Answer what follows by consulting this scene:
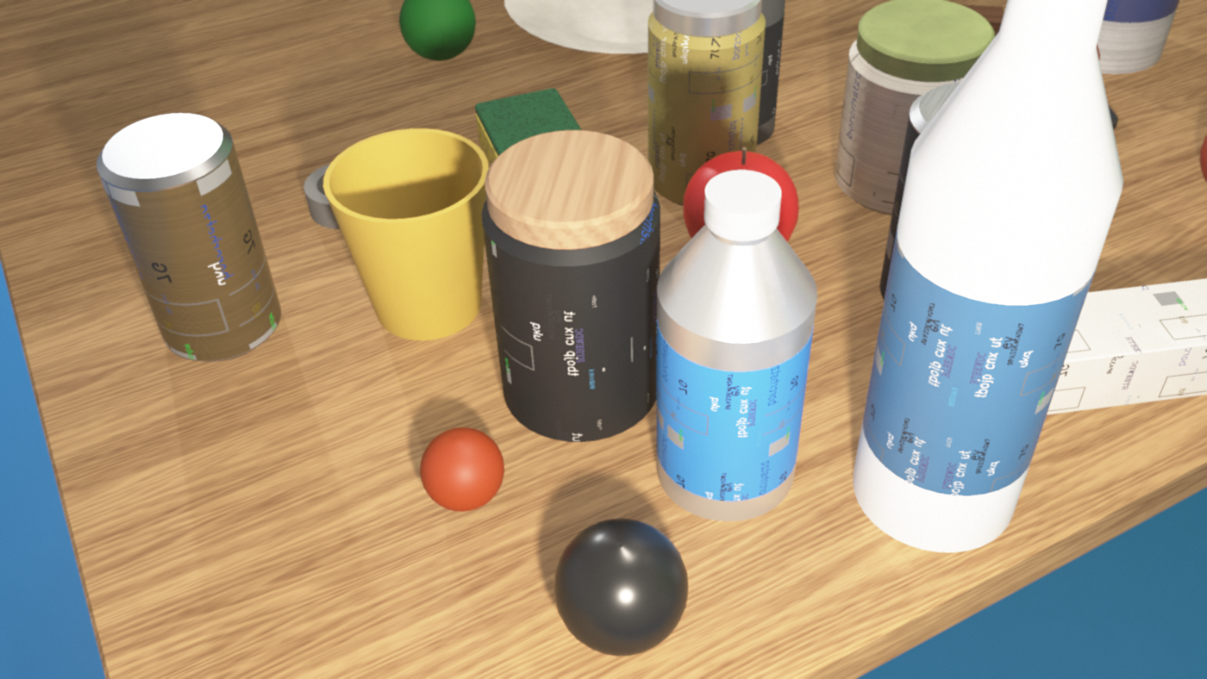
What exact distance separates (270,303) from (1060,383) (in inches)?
16.46

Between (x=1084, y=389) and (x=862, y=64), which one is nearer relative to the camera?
(x=1084, y=389)

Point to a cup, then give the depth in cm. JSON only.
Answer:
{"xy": [420, 253], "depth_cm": 59.2}

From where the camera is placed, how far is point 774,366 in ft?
1.578

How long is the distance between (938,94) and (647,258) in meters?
0.188

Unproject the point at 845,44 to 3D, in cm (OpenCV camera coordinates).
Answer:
(18.4, -22.4, 87.7)

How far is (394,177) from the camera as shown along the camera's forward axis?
647 millimetres

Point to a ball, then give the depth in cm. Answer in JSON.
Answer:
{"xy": [621, 587], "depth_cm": 45.9}

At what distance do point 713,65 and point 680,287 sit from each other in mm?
223

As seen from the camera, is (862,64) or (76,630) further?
(76,630)

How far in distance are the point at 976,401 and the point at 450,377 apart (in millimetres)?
281

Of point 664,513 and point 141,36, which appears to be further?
point 141,36

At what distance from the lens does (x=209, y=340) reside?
62.1 cm

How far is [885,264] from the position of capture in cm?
64.2

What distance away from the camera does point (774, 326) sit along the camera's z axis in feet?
1.538

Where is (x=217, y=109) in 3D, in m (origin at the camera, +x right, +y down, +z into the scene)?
(-0.278, -0.166, 0.834)

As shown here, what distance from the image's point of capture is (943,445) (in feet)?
1.588

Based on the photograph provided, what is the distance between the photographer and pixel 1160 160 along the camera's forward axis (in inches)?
29.64

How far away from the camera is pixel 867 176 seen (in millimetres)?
702
